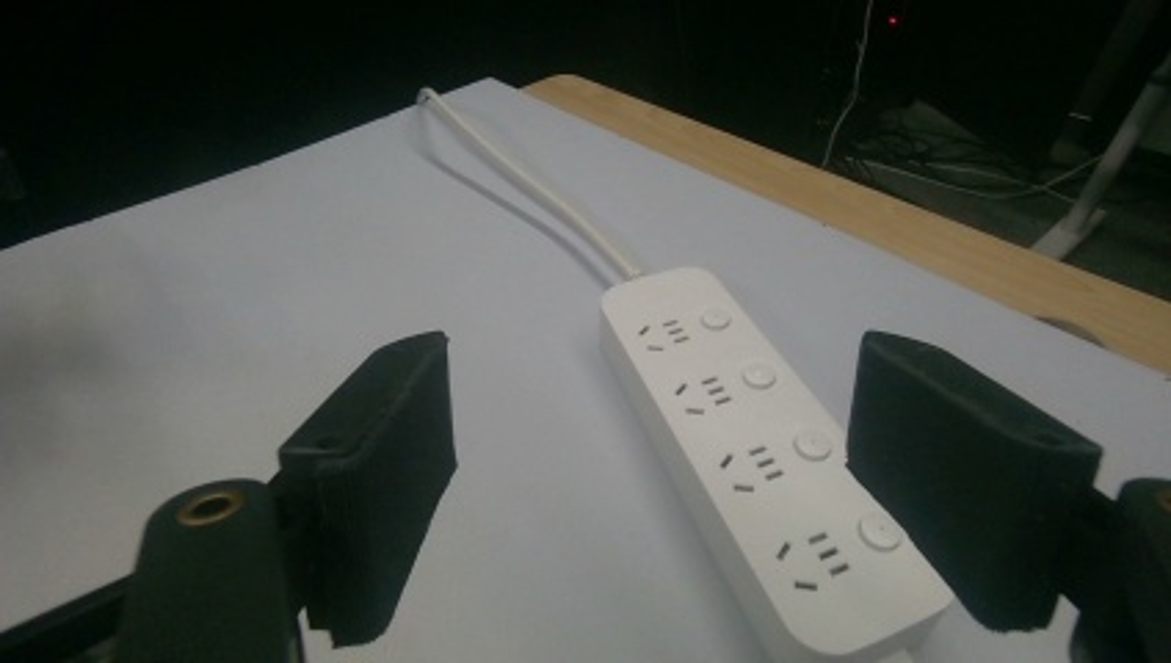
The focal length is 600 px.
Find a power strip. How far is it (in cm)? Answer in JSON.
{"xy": [774, 471], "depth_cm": 23.9}
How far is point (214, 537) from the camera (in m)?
0.056
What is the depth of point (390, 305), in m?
0.372
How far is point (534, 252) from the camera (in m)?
0.405
